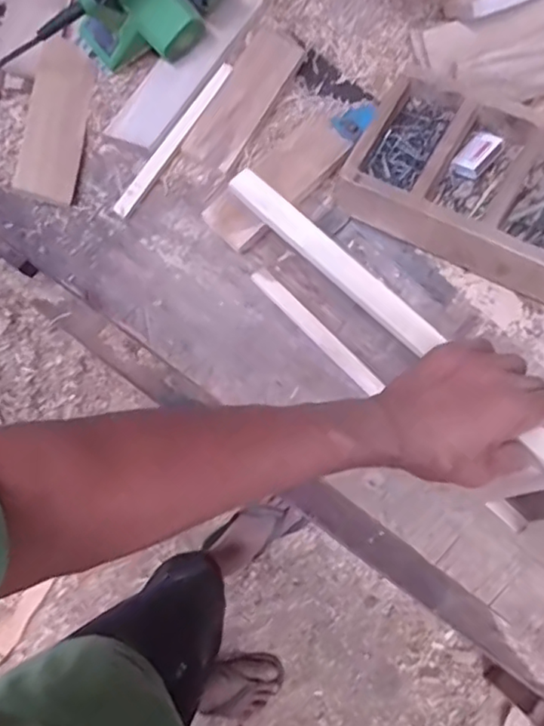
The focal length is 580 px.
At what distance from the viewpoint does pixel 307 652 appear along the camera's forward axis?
1.33 m

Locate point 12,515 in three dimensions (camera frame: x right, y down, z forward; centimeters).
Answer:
(-11.6, 6.8, 26.4)

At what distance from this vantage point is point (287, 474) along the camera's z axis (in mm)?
366

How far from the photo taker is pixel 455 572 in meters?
0.65

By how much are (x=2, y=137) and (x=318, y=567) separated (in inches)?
42.28

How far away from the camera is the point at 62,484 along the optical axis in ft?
0.91

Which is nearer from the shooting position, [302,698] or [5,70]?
[5,70]

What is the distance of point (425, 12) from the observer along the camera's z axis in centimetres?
80.0

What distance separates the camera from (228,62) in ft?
2.69

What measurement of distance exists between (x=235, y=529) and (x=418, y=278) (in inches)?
33.07

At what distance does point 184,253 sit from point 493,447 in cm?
49.1

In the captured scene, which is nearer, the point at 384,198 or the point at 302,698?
the point at 384,198

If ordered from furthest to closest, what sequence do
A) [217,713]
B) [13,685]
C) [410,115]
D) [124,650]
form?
[217,713]
[410,115]
[124,650]
[13,685]

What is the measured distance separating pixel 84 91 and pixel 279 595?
1.10 metres

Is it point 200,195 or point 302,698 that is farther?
point 302,698

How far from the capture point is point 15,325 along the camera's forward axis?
1273 millimetres

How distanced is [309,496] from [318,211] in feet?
1.70

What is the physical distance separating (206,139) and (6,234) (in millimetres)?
309

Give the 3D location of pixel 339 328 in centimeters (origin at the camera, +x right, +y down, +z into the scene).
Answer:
(8.6, -4.4, 73.9)

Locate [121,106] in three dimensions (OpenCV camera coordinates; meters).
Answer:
(-0.217, -0.369, 0.843)

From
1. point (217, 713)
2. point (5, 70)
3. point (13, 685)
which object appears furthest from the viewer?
point (217, 713)

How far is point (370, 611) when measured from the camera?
4.337ft

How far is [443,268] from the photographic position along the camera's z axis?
0.73m
